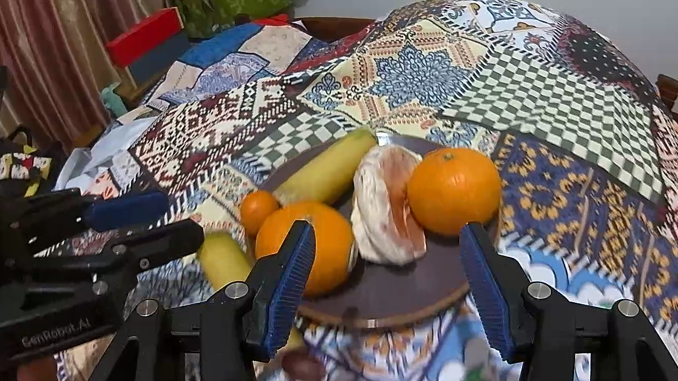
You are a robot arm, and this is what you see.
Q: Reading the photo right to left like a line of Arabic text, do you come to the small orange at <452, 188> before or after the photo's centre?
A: before
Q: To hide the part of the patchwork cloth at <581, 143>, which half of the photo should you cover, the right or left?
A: right
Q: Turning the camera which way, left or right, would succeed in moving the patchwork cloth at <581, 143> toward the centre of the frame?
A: right
